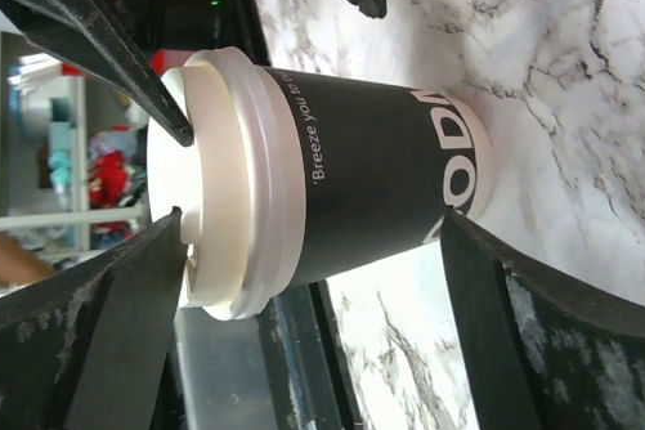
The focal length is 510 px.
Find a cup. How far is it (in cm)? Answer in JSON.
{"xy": [312, 177], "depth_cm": 15.4}
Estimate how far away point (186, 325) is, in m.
0.780
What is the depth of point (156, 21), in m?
0.470
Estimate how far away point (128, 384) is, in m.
0.107
